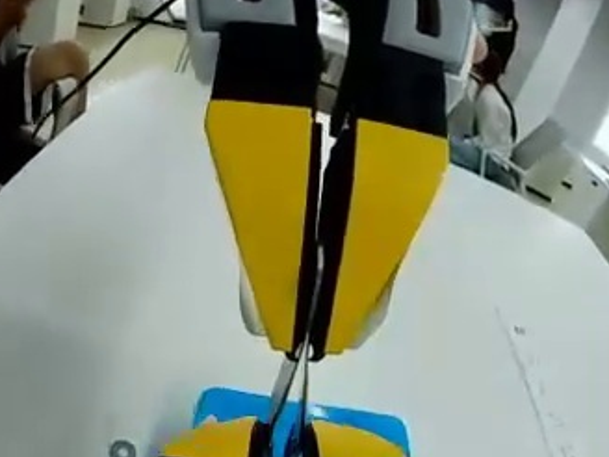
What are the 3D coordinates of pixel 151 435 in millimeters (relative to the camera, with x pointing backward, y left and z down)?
(-199, 91, 124)

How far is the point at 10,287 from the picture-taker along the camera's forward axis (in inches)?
9.14

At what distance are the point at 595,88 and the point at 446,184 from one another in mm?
4005

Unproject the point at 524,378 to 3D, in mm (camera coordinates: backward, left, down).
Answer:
(-355, -241, 158)

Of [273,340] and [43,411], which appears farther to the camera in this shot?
[43,411]

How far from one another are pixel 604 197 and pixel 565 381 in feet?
8.95

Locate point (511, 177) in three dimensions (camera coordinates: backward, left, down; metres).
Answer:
(-2.046, -1.203, -0.305)

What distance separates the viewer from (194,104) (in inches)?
23.40

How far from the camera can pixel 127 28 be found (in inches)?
138.06

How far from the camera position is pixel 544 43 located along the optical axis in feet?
11.29

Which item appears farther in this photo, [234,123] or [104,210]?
[104,210]

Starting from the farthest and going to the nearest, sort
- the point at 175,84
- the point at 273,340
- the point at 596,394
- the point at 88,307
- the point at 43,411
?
the point at 175,84, the point at 596,394, the point at 88,307, the point at 43,411, the point at 273,340

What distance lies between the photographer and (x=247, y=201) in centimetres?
7.1

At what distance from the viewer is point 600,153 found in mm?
3652

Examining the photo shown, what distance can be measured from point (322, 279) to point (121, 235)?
293mm

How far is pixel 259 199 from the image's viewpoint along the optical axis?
0.234ft

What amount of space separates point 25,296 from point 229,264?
17.7 centimetres

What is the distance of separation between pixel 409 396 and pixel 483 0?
186.6cm

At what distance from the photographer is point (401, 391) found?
0.29 meters

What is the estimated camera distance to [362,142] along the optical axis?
7.6 centimetres

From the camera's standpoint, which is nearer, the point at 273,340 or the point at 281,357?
the point at 273,340

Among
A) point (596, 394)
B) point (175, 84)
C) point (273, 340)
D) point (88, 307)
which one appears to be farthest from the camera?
point (175, 84)

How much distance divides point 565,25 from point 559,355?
437.1 cm
